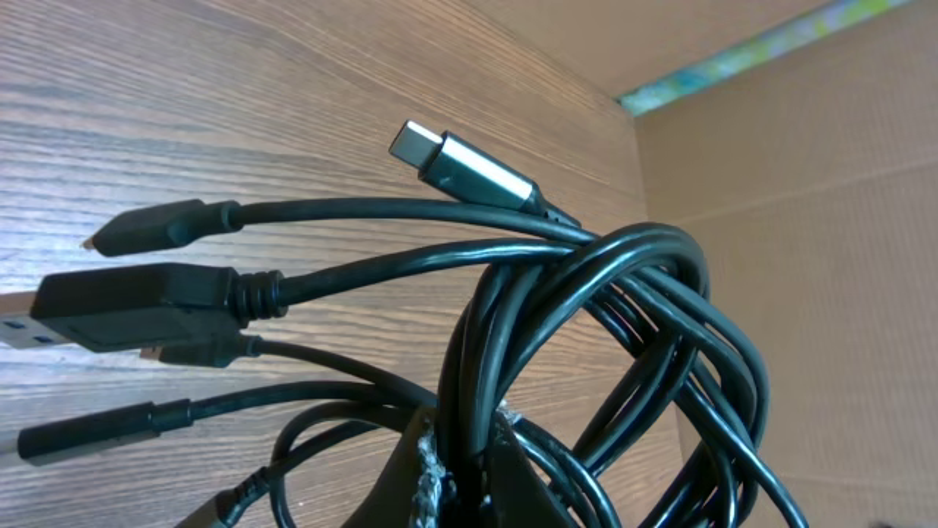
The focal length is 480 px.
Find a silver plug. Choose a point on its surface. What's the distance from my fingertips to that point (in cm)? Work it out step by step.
Where the fingertips would meet: at (465, 433), depth ≈ 9.5 cm
Silver plug: at (462, 162), depth ≈ 9.9 cm
Ahead = object depth - fingertip depth = 9.9 - 9.5 = 0.4 cm
Right of the fingertips ≈ -0.1 cm
Down from the fingertips ≈ -5.5 cm
Straight-line distance = sqrt(ahead^2 + right^2 + down^2) = sqrt(0.4^2 + (-0.1)^2 + (-5.5)^2) = 5.5 cm
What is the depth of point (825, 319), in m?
0.627
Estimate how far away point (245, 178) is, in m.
0.346
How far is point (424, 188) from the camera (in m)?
0.466
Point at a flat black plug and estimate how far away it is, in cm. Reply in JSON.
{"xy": [125, 301], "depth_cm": 9.6}
